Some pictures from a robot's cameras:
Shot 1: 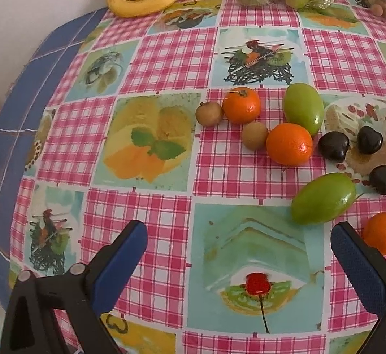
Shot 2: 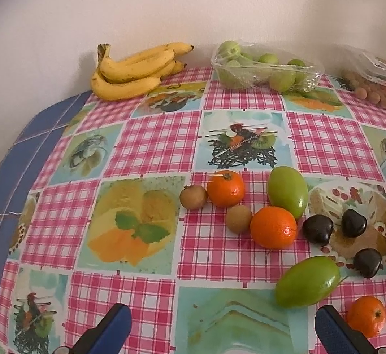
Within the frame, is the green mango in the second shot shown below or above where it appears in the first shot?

below

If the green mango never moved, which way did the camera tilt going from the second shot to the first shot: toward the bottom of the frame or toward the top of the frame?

toward the bottom of the frame

